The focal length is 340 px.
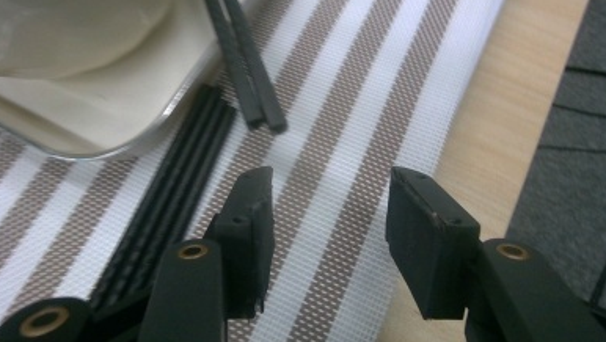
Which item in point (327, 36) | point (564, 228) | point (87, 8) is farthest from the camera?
point (564, 228)

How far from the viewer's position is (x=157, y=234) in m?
0.12

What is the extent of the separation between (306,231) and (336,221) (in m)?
0.01

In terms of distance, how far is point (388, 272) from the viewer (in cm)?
11.8

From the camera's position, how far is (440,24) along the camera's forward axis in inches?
5.97

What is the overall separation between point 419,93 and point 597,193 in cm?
88.1

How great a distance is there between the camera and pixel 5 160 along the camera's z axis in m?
0.13

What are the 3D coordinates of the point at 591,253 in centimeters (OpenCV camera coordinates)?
(61.0, 17.4, 72.5)

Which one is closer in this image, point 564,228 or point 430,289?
point 430,289

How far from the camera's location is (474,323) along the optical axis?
6.9cm

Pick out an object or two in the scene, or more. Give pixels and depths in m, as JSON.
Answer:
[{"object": "white square plate", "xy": [85, 118], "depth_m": 0.136}, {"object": "striped placemat", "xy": [376, 99], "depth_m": 0.140}]

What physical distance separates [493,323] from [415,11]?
0.14m

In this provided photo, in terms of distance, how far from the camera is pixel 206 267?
63 mm

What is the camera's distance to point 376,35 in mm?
150

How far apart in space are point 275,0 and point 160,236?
0.12m

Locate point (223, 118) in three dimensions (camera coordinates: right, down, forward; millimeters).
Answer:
(-31, -21, 135)

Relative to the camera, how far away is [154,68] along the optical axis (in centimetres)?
14.3
